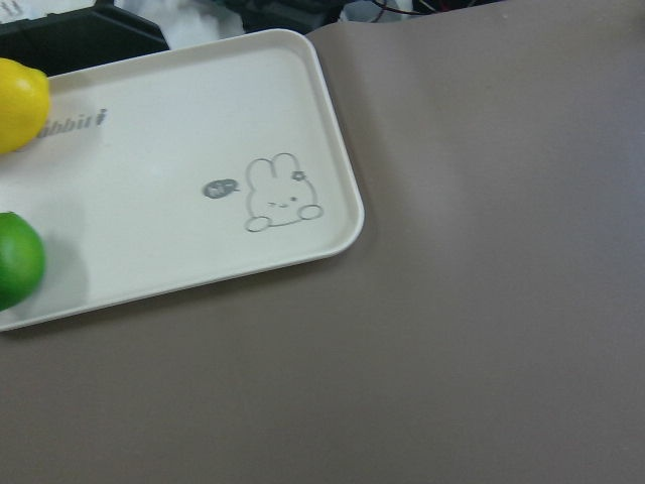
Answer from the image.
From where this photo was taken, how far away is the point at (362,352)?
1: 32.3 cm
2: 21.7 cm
1
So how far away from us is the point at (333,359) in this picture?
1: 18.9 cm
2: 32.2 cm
2
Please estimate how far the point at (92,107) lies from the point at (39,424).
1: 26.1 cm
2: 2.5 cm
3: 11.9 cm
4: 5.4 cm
1
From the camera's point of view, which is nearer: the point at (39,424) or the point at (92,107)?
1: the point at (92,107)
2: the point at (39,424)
2
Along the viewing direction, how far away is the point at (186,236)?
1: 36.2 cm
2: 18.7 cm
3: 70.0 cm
1
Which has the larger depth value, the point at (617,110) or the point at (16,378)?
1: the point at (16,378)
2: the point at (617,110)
2
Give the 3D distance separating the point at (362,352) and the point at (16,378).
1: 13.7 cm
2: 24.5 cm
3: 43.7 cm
2
